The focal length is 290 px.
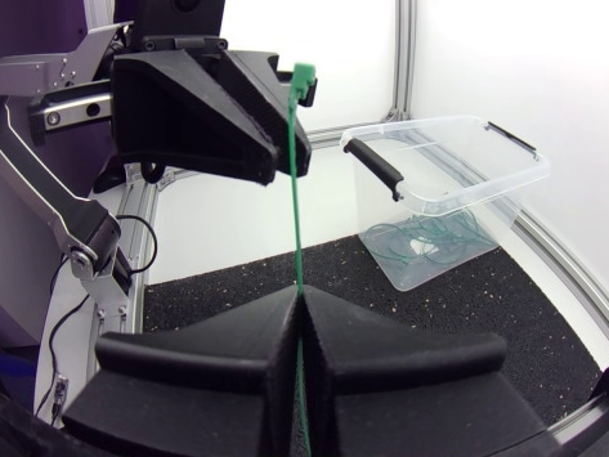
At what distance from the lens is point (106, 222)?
1.011 feet

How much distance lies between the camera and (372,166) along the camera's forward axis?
12.04 inches

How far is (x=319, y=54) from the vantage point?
63.8 centimetres

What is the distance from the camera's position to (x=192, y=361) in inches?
1.49

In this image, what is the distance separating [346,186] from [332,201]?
2.60 inches

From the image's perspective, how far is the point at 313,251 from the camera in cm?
46.1

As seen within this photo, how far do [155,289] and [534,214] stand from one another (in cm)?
70.8

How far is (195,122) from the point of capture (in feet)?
0.363

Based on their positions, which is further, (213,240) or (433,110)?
(433,110)

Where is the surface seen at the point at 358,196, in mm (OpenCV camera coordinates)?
(79, -47, 423)

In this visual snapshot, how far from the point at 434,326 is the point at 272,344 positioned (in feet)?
1.175

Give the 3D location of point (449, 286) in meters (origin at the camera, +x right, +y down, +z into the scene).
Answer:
(0.214, 0.087, 0.388)

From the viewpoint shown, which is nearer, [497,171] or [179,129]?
[179,129]

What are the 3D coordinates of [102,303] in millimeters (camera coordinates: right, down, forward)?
(-292, 112, 342)

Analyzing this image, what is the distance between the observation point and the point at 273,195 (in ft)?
1.962

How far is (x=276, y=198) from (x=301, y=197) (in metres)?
0.052

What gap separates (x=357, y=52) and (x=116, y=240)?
2.281ft

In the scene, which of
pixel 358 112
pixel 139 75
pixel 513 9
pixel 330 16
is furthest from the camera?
pixel 358 112

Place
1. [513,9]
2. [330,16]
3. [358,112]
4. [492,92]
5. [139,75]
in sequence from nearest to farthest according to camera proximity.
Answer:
[139,75] < [513,9] < [492,92] < [330,16] < [358,112]

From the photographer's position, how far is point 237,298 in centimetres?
39.9

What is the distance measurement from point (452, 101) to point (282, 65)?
1.398ft

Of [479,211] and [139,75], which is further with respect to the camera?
[479,211]

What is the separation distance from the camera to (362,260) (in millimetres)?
441
